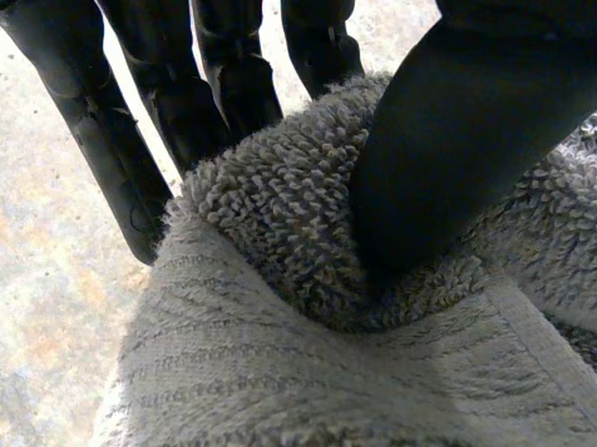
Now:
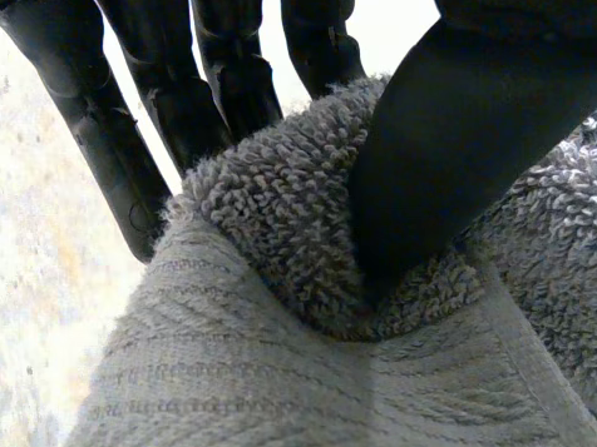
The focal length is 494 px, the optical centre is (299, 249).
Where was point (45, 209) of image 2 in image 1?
out of view
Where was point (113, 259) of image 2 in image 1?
[37, 203]
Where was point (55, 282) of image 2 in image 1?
out of view
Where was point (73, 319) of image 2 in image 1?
[11, 273]
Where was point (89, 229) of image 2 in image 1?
[3, 177]
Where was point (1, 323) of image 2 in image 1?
out of view
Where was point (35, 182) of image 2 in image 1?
out of view
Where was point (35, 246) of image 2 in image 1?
out of view
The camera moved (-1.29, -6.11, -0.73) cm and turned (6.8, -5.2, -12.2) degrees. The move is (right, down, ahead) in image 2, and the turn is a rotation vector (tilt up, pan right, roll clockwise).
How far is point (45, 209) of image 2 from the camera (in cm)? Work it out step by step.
In image 1: out of view, so can't triangulate
Depth ≈ 69.0 cm
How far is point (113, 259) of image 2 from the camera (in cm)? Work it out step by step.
In image 1: (37, 203)
Lens distortion: small
With the camera's turn undone = (37, 203) rotated by (-6.8, 5.2, 12.2) degrees = (102, 215)
Disparity in y = 215 - 259 = -44 px
Pixels from centre = 215 - 249 = -34 px
Depth = (focal length * move down - pixels from centre * move ahead) / disparity = (494 * (-6.11) - (-34) * (-0.73)) / (-44) = (-3018.34 - 24.82) / (-44) = -3043.16 / (-44) = 69.2 cm
